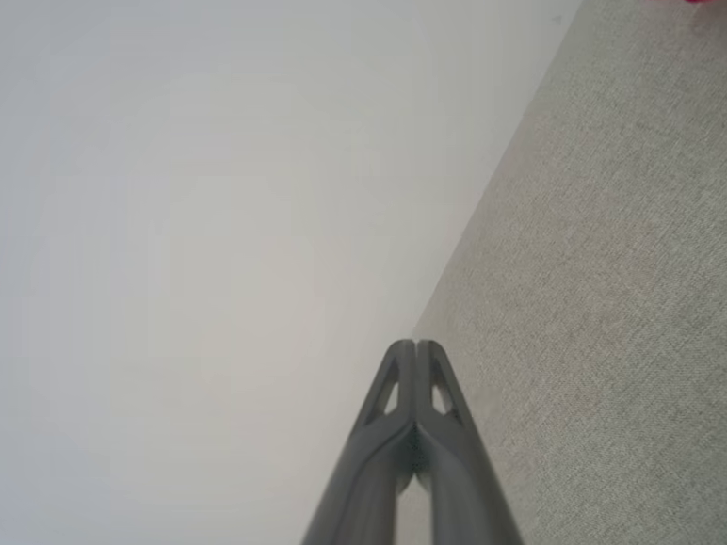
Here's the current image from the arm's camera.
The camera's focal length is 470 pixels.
How far away from the viewer does pixel column 492, row 360 sit? Answer in m. 0.280 m
What's the z-distance of pixel column 34, row 191 from the camera? Answer in m. 0.523 m
delta depth pixel column 607, row 248 vs pixel column 719, row 367? Answer in m. 0.065 m
camera to pixel column 725, row 36 distance pls
Answer in m. 0.176 m
How far does the camera sit from pixel column 408, row 304? Answer in m. 0.647 m
Distance of pixel column 526, row 419 from the lens? Answer in m. 0.230 m
Can you measure pixel column 719, row 367 to pixel column 607, row 248? Answer in m. 0.078 m
